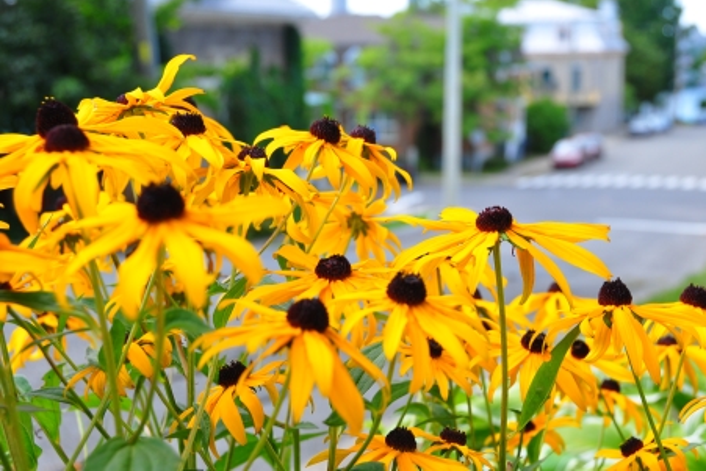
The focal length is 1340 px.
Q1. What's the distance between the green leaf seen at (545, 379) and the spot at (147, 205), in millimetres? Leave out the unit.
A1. 205

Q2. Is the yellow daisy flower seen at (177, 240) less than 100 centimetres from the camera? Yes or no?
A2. Yes.

